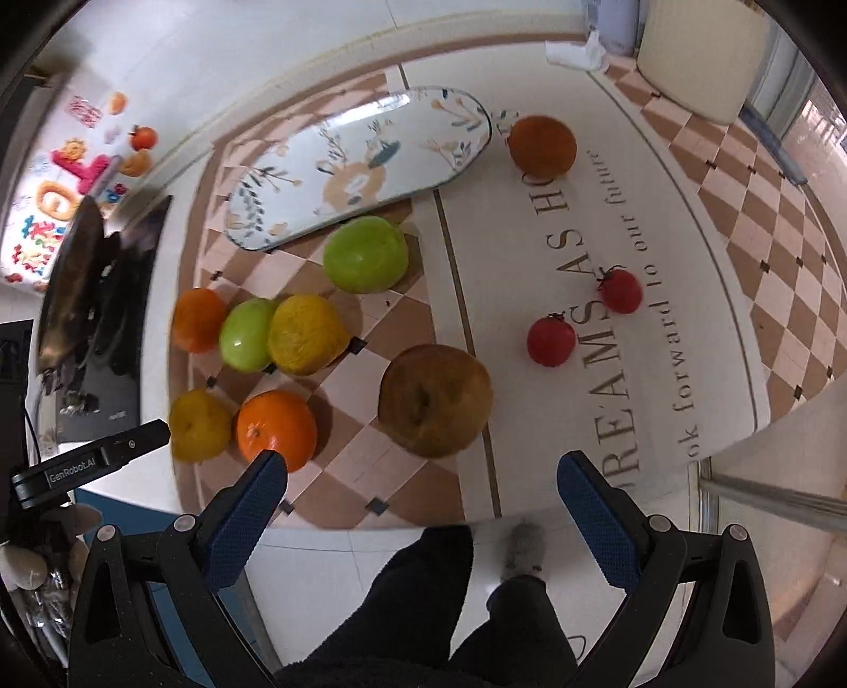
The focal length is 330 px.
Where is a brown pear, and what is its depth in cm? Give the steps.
Position in the image: (436, 395)
Edges: (416, 454), (452, 347)
Span in the image = sqrt((452 - 416)^2 + (454 - 347)^2) = 113 px
Real span: about 6.1 cm
Distance = focal length * real span / span in the image = 330 * 6.1 / 113 = 17.8 cm
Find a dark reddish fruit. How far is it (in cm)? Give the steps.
Position in the image: (551, 340)
Edges: (535, 322), (566, 360)
Span in the image = sqrt((566 - 535)^2 + (360 - 322)^2) = 49 px
Real span: about 3.0 cm
Distance = focal length * real span / span in the image = 330 * 3.0 / 49 = 20.2 cm
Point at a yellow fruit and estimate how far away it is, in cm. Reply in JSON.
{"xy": [307, 337], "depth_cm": 20.1}
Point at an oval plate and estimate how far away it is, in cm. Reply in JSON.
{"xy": [401, 144], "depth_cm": 26.6}
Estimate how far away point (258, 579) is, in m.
1.041
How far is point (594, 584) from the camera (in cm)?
74.9
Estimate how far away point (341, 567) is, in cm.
98.6
